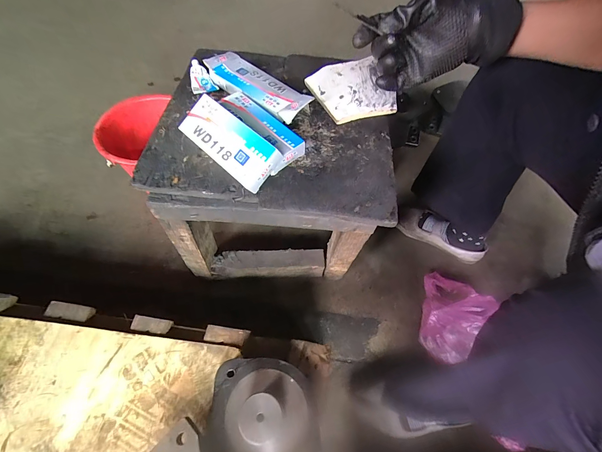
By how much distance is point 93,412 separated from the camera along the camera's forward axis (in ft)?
1.25

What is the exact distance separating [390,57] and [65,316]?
1.965 feet

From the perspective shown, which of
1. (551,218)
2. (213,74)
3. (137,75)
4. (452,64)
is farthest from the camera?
(137,75)

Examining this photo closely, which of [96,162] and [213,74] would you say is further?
[96,162]

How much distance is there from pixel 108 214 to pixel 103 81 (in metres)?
0.69

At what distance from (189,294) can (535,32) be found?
2.350 feet

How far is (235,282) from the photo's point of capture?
0.65 meters

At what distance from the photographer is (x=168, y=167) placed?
391 millimetres

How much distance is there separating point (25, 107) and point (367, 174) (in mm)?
1185

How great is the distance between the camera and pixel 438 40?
0.33 metres

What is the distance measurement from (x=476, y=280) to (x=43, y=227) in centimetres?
109.3

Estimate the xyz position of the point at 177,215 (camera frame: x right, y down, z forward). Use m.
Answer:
(-0.172, -0.015, 0.395)

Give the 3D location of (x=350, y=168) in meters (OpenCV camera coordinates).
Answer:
(0.072, -0.083, 0.411)

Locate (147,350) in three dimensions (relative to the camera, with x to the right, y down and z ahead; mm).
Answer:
(-231, 188, 426)

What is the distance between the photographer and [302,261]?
2.009ft

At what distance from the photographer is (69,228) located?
0.71 metres

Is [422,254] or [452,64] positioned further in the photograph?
[422,254]

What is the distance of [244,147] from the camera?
362 millimetres

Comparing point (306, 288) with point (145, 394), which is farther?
point (306, 288)

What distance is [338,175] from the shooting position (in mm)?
404

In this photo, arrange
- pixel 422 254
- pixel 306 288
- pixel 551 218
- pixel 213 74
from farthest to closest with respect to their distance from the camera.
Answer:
pixel 551 218 > pixel 422 254 > pixel 306 288 > pixel 213 74

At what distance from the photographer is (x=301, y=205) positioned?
37.3cm

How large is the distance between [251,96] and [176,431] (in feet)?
1.55
